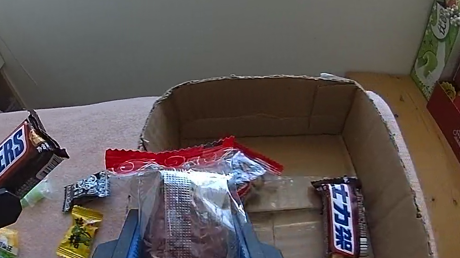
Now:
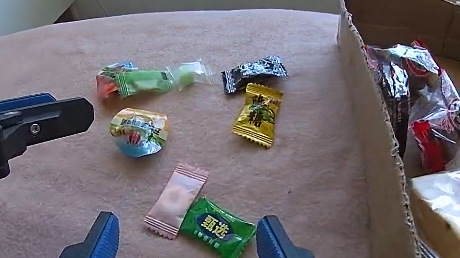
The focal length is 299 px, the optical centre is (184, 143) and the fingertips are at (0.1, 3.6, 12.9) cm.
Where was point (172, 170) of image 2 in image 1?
out of view
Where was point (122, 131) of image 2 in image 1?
out of view
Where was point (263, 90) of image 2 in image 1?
[85, 212]
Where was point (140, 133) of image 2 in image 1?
out of view
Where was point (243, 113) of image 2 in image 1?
[66, 235]
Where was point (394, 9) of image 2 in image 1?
[236, 100]
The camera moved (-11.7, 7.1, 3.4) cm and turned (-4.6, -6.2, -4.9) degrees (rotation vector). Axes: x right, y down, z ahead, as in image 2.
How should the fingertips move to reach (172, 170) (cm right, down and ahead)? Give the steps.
Match in image 1: out of view, so can't triangulate
Estimated depth ≈ 19.6 cm
Right of the camera = (x - centre x) · depth / focal length = (172 - 184) · 19.6 / 299 = -0.8 cm
Down from the camera = (y - centre y) · depth / focal length = (170 - 143) · 19.6 / 299 = 1.8 cm
From the fingertips = (right, down, depth) - fingertips = (-0.8, 1.8, 19.6) - (0.1, 3.6, 12.9) = (-0.9, -1.8, 6.7) cm
Between the fingers? no
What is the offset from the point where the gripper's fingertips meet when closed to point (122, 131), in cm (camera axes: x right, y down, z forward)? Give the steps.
Match in image 1: out of view, so can't triangulate
Estimated depth ≈ 20.2 cm
Right of the camera = (x - centre x) · depth / focal length = (122 - 184) · 20.2 / 299 = -4.2 cm
Down from the camera = (y - centre y) · depth / focal length = (131 - 143) · 20.2 / 299 = -0.8 cm
From the fingertips = (right, down, depth) - fingertips = (-4.2, -0.8, 20.2) - (0.1, 3.6, 12.9) = (-4.3, -4.4, 7.3) cm
Between the fingers? no
